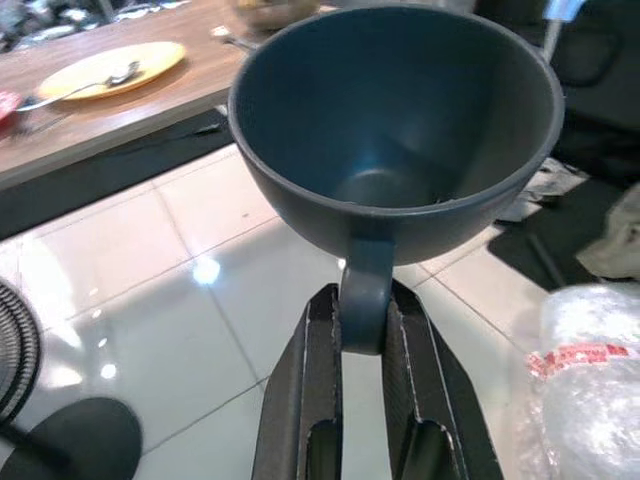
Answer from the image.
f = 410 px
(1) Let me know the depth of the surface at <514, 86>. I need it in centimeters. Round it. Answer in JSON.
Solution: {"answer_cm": 12}
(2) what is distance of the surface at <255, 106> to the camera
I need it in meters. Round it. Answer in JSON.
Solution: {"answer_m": 0.13}
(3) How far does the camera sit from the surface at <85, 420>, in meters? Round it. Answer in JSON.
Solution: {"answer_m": 0.92}
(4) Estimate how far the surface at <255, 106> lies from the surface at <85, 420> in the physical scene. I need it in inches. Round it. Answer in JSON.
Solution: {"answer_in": 41}
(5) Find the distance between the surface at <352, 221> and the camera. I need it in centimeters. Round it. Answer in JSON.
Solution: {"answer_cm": 10}
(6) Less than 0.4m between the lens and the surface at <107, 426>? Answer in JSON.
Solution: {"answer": false}
